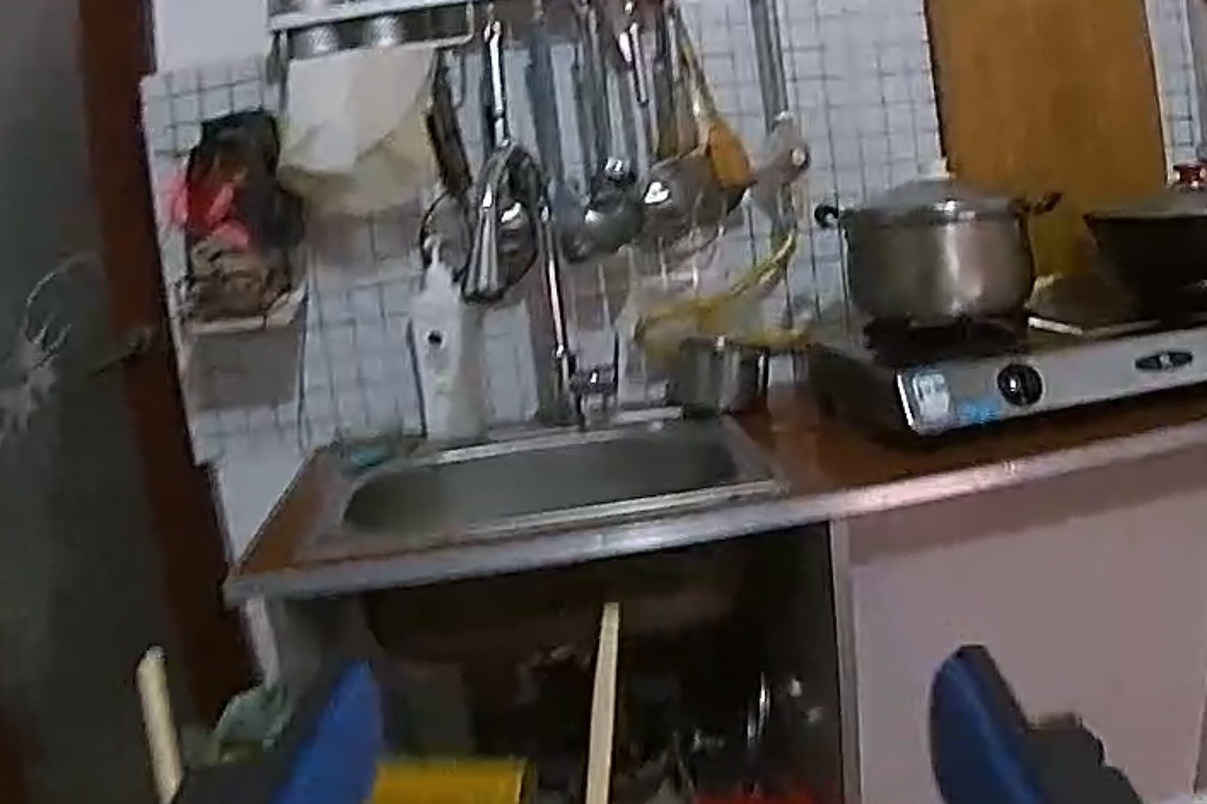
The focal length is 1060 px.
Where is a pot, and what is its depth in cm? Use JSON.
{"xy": [934, 255], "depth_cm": 122.6}
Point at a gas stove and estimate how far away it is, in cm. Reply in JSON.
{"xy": [897, 384], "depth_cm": 112.6}
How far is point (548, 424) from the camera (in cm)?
149.6
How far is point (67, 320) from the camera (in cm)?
145.6
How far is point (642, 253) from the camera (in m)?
1.51
